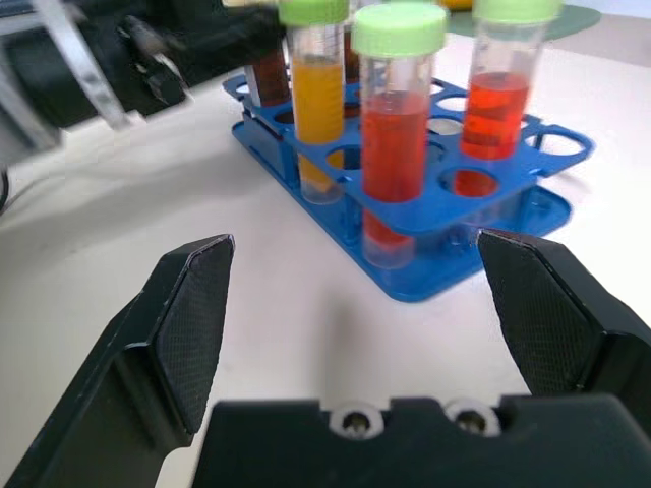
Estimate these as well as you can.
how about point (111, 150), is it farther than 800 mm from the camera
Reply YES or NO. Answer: NO
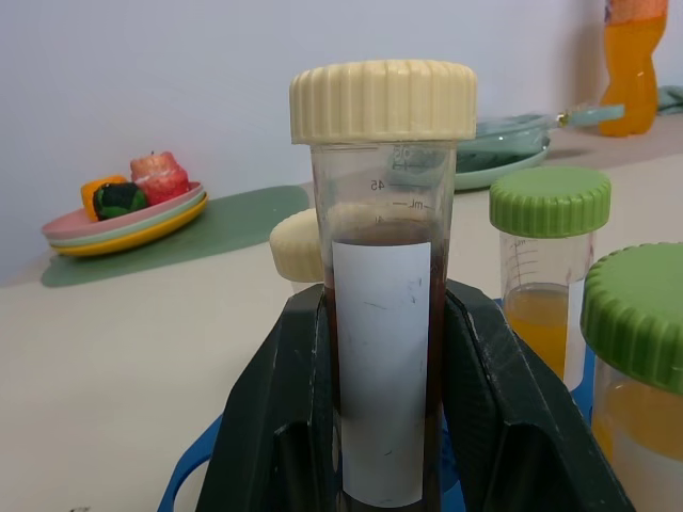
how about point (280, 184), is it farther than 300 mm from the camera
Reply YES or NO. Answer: YES
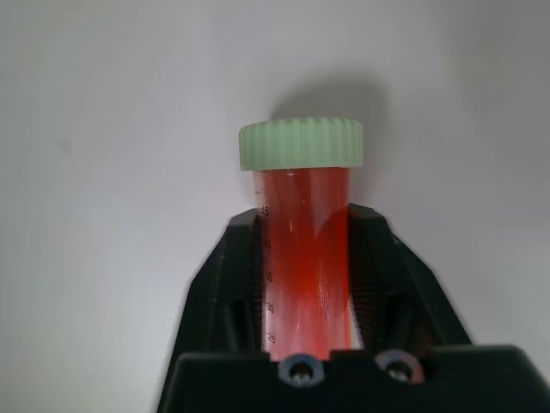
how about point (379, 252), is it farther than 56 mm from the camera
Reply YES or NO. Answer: YES
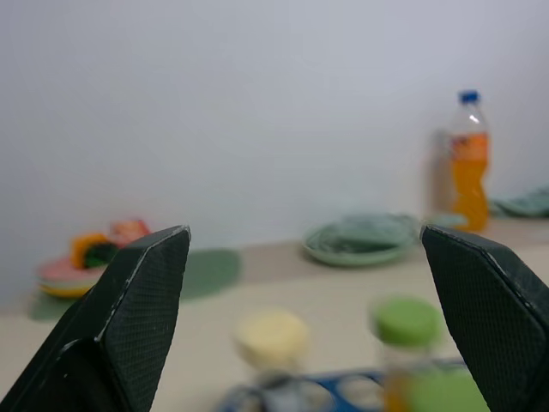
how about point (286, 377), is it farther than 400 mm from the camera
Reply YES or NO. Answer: NO
